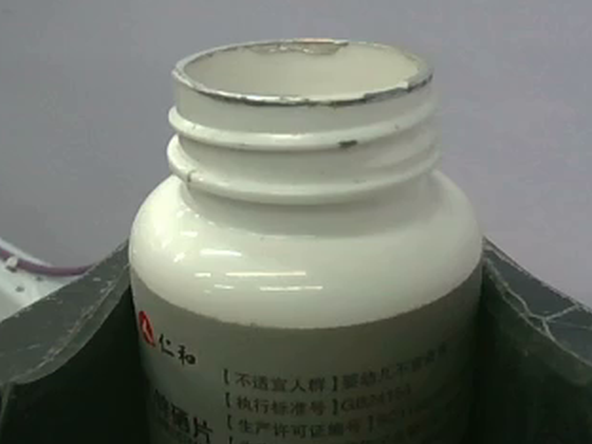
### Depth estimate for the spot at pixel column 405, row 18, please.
814 mm.

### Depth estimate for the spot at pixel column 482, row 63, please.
849 mm.

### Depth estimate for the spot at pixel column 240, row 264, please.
88 mm.

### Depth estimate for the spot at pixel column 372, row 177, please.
87 mm.

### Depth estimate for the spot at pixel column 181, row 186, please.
96 mm.

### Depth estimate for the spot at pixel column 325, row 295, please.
86 mm.

